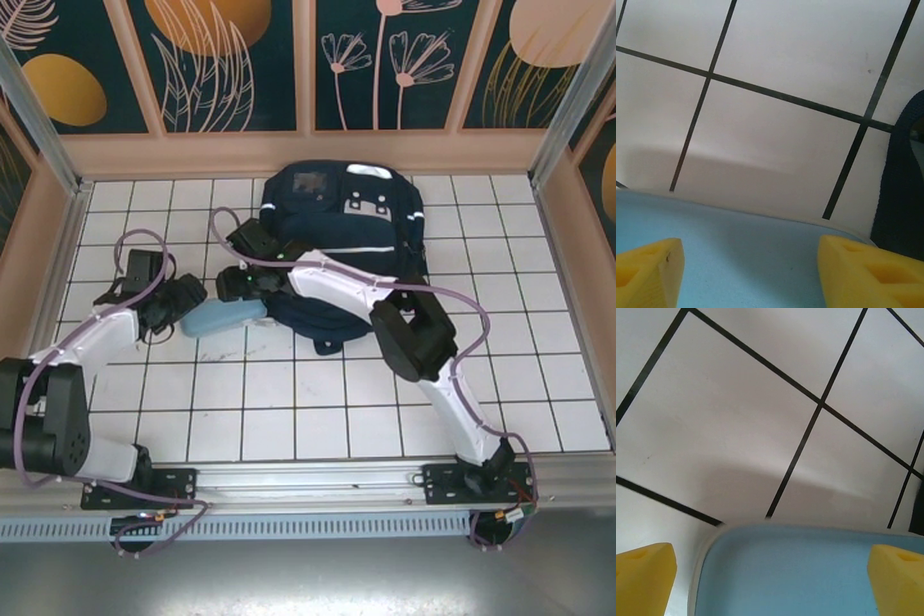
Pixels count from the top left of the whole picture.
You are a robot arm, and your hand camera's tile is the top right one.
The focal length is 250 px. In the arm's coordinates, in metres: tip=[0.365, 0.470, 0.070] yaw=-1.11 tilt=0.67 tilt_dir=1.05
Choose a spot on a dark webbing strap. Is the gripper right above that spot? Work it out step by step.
Dark webbing strap: pixel (895, 173)
Spot straight below the gripper: (773, 235)
Offset right in the image ≈ 0.054 m
Offset up in the image ≈ 0.027 m
Image right, in the arm's axes = (cos(yaw), sin(yaw)) = (cos(-1.11), sin(-1.11)) = (0.445, -0.896)
Image up, in the arm's axes = (-sin(yaw), cos(yaw)) = (0.896, 0.445)
Move = offset right * image right + offset up * image up = 0.054 * (0.445, -0.896) + 0.027 * (0.896, 0.445) = (0.048, -0.036) m
Target = tip + move = (0.365, 0.470) + (0.048, -0.036) = (0.413, 0.434) m
Length of the move = sqrt(0.048^2 + (-0.036)^2) = 0.060 m
Lined up (within 0.02 m)? 0.060 >= 0.02, so no
